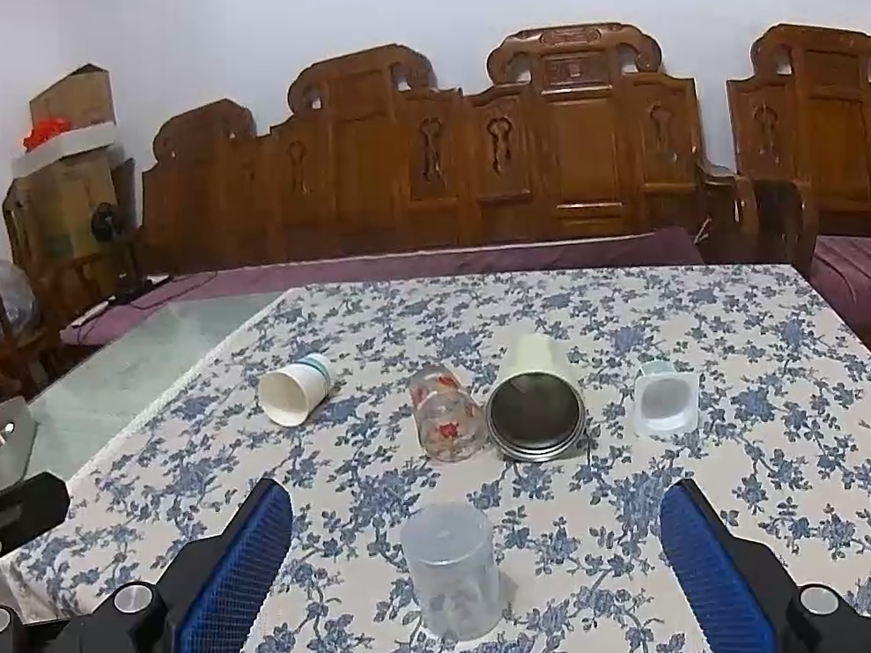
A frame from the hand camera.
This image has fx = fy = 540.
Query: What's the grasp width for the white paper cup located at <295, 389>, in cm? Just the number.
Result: 6.5
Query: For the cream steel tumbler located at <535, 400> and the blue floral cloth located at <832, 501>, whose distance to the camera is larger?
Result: cream steel tumbler
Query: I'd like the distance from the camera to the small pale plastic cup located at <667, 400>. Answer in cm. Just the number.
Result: 48.7
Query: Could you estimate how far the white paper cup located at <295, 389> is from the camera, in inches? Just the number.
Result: 23.1
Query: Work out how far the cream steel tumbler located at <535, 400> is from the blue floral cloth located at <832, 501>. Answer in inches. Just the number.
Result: 11.3
